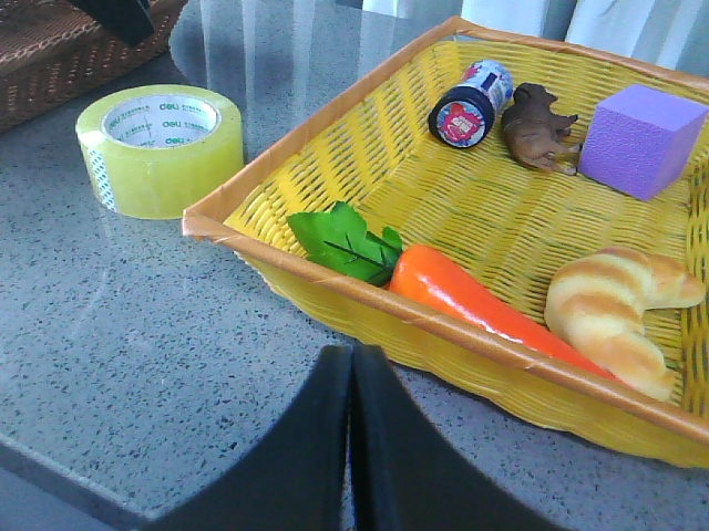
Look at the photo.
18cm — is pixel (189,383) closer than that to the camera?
No.

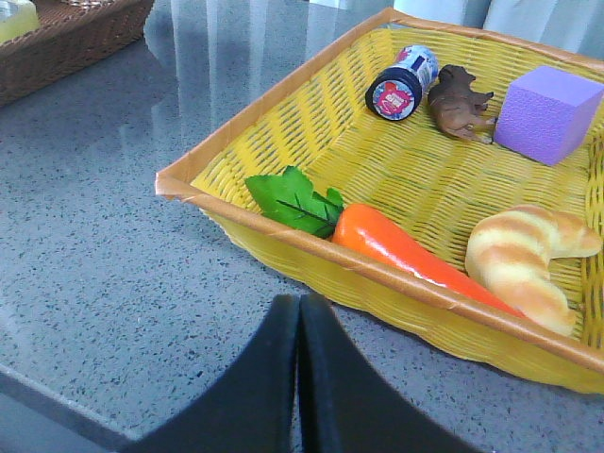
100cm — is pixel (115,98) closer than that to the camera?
Yes.

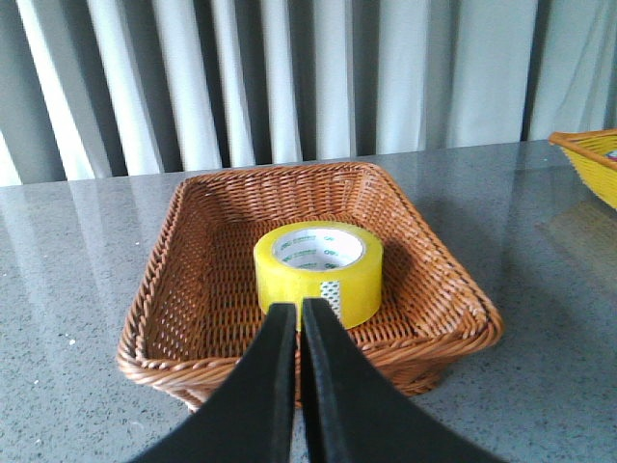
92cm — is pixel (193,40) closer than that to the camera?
Yes.

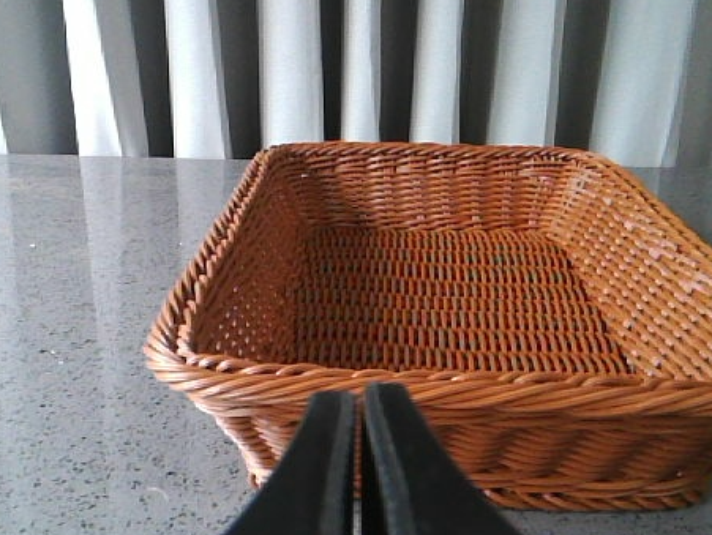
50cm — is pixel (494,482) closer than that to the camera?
Yes.

